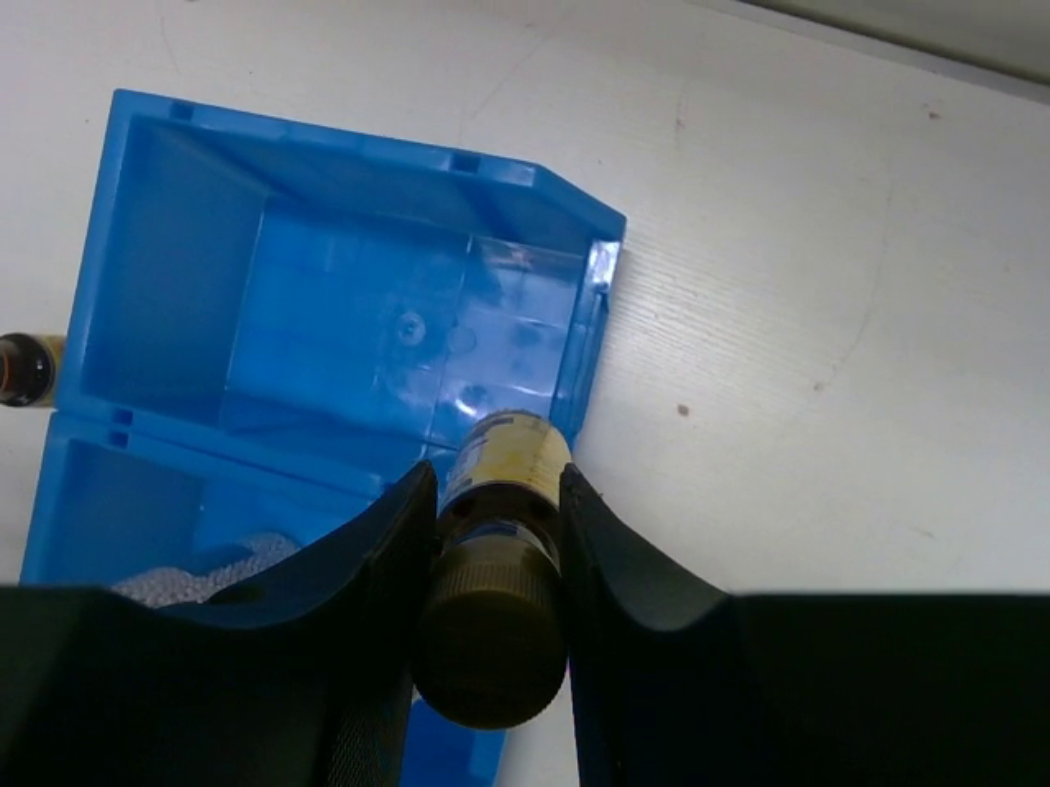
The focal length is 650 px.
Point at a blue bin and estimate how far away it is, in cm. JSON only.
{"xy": [307, 304], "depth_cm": 39.1}
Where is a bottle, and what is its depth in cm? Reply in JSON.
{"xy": [30, 359], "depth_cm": 30.1}
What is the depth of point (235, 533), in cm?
40.1
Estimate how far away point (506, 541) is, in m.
0.11
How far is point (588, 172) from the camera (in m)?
0.37
